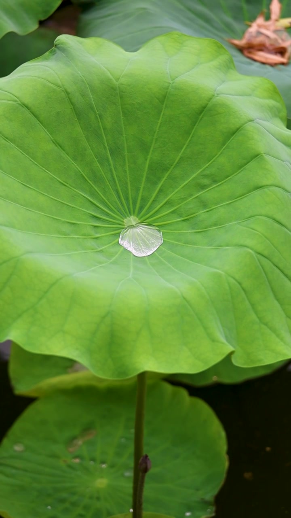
The picture puts the clear water bead at <140, 238> at a depth of 996mm.
The distance from the camera to the spot at <79, 75> comes out to 1047mm.
Relative to the camera, the spot at <100, 247> sits at a depth of 978mm.
Looking through the camera, the spot at <252, 217> is about 982mm away.
